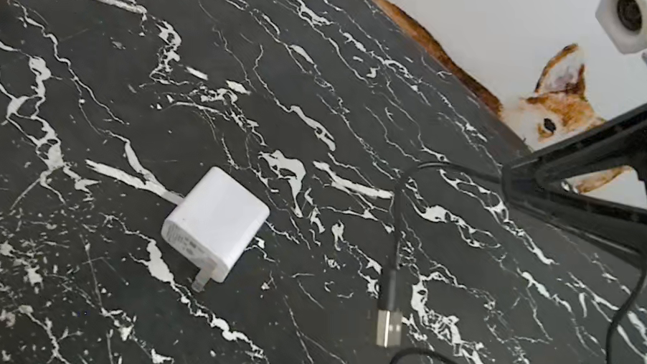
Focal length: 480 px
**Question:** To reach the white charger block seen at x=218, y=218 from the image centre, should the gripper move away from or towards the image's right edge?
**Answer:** Away from

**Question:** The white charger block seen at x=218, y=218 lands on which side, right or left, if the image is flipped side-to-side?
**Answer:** Right

